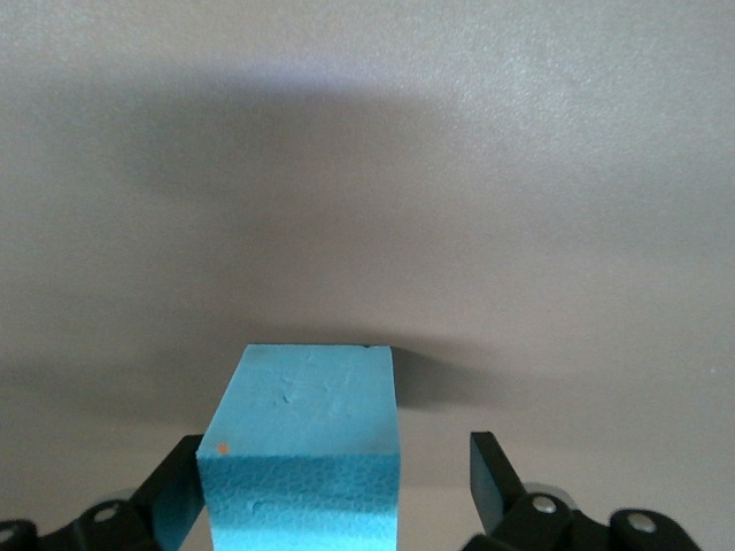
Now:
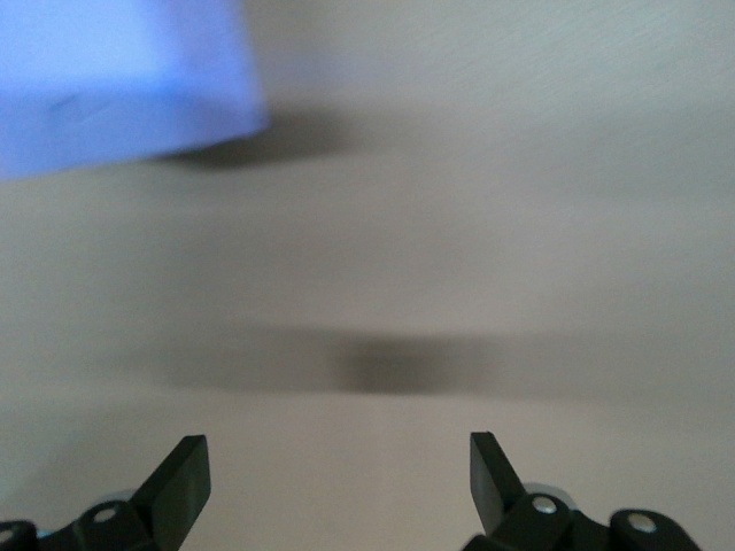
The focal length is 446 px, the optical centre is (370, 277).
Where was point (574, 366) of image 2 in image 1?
[28, 395]
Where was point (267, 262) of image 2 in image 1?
out of view
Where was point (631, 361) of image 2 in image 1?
[81, 395]
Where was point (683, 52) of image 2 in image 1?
[24, 95]
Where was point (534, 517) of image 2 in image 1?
on the gripper
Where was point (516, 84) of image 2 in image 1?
out of view
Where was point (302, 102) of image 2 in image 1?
out of view
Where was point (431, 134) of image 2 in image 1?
out of view
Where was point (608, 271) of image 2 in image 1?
[27, 304]
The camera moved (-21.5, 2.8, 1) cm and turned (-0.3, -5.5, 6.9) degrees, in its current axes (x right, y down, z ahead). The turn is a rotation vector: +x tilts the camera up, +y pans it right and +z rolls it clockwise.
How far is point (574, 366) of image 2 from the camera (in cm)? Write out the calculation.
Same point in image 1: (28, 395)
Lens distortion: small
With the camera's turn undone = (28, 395) rotated by (0.3, 5.5, -6.9) degrees = (107, 420)
Shift in x = 107 - 574 = -467 px
Pixels from centre = 107 - 370 = -263 px
Depth = (focal length * move right - pixels from centre * move ahead) / shift = (446 * (-21.5) - (-263) * 1) / (-467) = (-9589 - (-263)) / (-467) = -9326 / (-467) = 20.0 cm
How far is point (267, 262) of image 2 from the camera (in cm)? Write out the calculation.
Same point in image 1: out of view, so can't triangulate
Depth ~ 19.0 cm
